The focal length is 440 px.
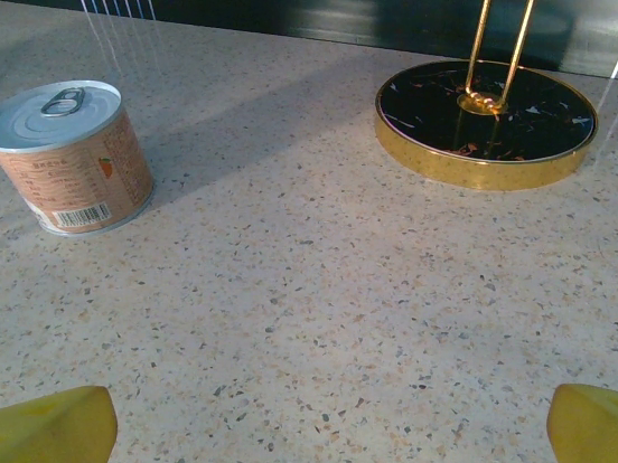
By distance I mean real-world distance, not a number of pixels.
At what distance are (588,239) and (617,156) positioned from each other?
99 mm

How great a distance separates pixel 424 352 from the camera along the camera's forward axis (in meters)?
0.20

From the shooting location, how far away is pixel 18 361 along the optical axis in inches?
8.05

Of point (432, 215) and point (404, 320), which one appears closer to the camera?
point (404, 320)

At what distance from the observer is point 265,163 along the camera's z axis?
311mm

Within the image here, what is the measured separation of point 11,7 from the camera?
61.7 centimetres

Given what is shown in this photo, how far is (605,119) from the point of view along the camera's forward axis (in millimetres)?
333

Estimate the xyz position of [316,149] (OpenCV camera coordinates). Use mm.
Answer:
(5, -60, 321)

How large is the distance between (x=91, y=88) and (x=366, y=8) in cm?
29.2

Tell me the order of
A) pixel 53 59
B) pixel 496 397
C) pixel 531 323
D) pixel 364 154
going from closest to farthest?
pixel 496 397 → pixel 531 323 → pixel 364 154 → pixel 53 59

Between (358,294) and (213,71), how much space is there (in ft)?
0.99

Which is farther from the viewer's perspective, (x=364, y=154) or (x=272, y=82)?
(x=272, y=82)

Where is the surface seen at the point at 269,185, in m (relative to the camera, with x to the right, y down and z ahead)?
(-0.026, -0.030, 0.292)

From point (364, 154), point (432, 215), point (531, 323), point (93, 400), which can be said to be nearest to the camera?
point (93, 400)

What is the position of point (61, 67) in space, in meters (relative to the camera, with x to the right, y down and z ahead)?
(-0.252, -0.167, 0.456)

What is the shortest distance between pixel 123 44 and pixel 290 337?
0.43m

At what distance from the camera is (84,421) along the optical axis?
0.274 feet

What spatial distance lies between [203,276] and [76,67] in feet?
1.11

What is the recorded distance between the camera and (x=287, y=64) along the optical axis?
0.43 metres

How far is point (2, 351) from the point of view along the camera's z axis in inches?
8.23

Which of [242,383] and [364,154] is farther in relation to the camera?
[364,154]

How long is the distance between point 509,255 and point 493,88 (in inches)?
6.30

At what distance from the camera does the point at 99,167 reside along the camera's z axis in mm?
245
